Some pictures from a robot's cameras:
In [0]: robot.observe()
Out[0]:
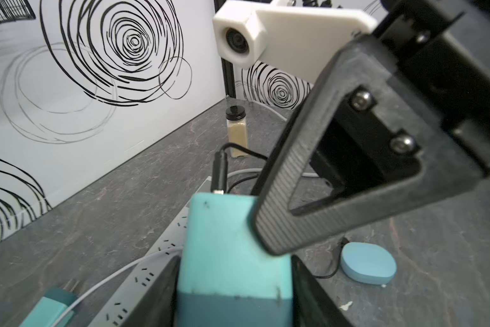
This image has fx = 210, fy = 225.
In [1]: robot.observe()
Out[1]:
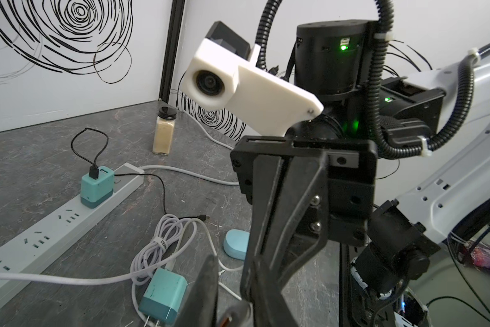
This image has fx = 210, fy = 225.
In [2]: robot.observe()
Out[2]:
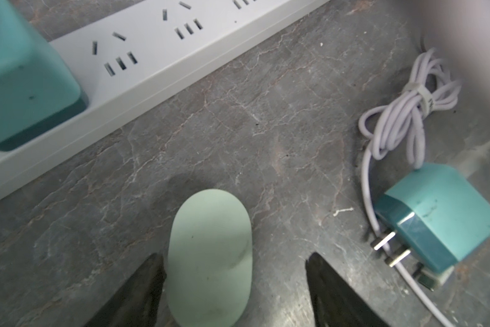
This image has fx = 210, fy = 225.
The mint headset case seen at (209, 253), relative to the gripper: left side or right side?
left
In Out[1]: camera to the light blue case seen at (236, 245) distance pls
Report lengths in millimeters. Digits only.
354
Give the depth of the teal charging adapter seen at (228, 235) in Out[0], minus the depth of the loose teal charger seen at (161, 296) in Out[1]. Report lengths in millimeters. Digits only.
-176
